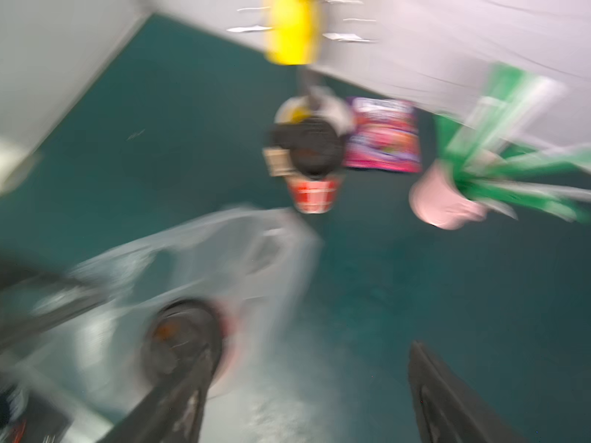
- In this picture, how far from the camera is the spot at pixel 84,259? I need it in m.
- 0.473 m
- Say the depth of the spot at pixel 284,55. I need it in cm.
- 42.2 cm
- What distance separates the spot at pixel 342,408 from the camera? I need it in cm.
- 38.9 cm
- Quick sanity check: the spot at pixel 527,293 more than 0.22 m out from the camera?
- yes
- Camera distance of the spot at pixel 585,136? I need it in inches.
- 17.0 in
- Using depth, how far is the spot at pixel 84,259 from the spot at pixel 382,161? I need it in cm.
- 58.8 cm
